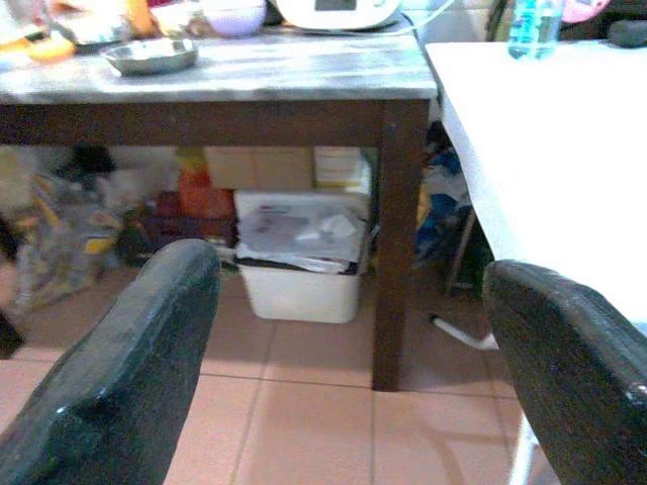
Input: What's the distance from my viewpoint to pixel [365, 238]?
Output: Estimated at 1087 mm.
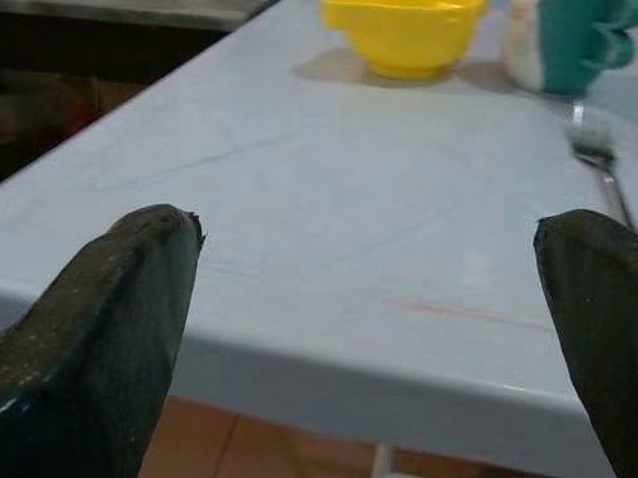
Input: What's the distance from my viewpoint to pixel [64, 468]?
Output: Estimated at 61 mm.
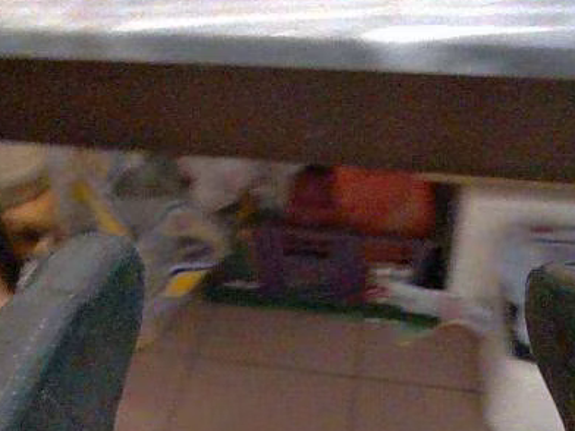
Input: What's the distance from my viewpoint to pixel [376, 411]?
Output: Estimated at 913 mm.
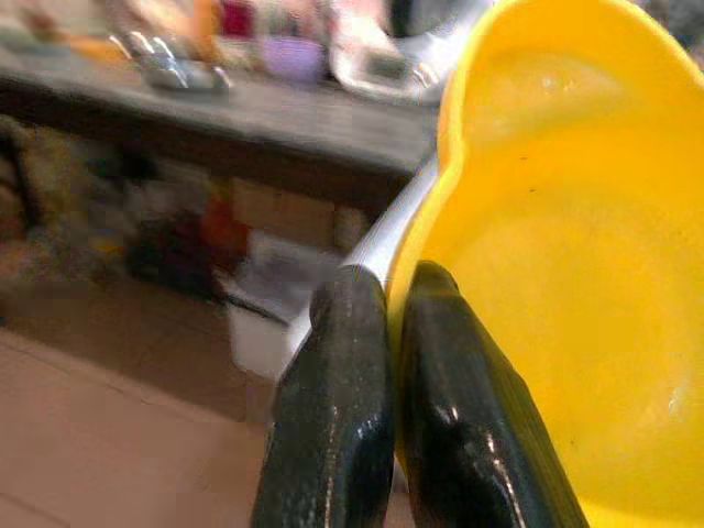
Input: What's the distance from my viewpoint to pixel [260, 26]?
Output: Estimated at 1221 mm.
